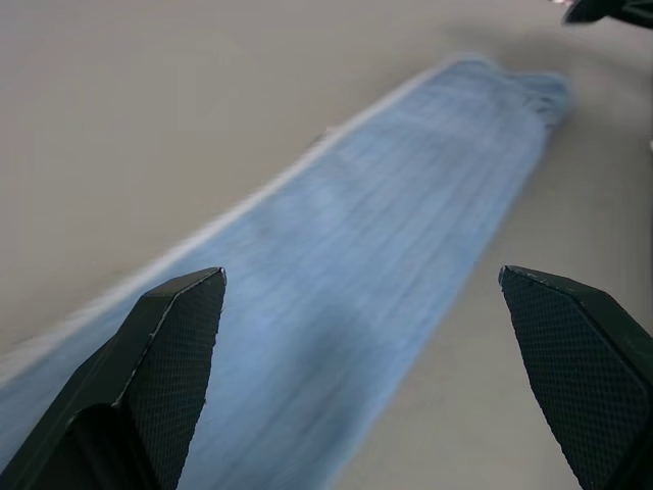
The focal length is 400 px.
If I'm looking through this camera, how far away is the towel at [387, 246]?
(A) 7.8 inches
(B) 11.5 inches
(A)
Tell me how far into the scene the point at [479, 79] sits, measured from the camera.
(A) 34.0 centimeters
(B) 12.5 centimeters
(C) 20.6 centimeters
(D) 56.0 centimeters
(A)
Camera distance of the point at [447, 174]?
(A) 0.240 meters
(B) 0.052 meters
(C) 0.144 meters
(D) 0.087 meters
(A)
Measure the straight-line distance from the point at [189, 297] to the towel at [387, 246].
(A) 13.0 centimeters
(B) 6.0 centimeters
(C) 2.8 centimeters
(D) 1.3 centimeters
(A)
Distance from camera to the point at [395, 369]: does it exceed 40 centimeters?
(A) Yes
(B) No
(B)
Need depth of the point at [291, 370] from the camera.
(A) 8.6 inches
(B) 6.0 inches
(B)
